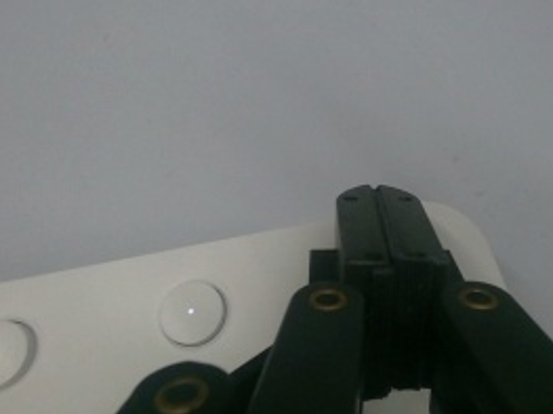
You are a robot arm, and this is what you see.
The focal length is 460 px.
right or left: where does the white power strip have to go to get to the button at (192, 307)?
right
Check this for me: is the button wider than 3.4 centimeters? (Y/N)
N
